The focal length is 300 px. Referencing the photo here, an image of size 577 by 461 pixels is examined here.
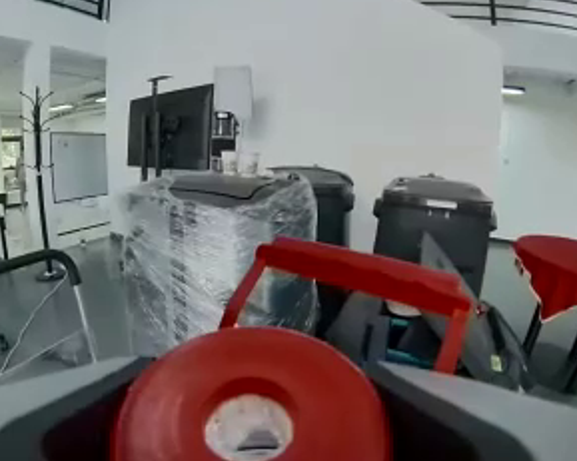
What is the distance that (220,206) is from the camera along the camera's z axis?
84.5 centimetres

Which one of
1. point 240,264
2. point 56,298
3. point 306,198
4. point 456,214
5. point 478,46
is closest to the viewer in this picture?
point 240,264

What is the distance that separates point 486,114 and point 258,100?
1.716 meters

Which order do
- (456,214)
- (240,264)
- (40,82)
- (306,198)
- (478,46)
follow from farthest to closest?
(40,82), (478,46), (456,214), (306,198), (240,264)

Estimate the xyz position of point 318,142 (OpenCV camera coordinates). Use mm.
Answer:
(238, -676, 2280)

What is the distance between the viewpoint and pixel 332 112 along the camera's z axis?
2.181m

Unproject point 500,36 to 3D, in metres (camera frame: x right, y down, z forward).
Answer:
(2.373, -2.074, 2.639)

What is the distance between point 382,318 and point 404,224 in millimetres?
658

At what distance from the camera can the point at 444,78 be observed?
184.3 cm

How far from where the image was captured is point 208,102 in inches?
84.97

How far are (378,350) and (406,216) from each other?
0.793m

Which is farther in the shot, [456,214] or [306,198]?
[456,214]

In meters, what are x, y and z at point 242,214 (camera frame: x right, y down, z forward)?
(-0.129, -0.044, 0.841)

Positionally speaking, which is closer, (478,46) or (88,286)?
(478,46)

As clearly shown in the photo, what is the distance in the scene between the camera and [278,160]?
243.6 cm

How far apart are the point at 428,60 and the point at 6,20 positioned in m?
3.770

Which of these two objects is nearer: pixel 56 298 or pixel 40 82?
pixel 56 298

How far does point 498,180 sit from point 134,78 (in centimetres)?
502.7

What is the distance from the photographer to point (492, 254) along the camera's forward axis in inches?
143.48

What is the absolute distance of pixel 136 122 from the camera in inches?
102.04

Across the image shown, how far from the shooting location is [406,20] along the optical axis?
182.3 centimetres

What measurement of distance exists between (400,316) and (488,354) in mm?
319

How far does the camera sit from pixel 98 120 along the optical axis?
5.451 meters
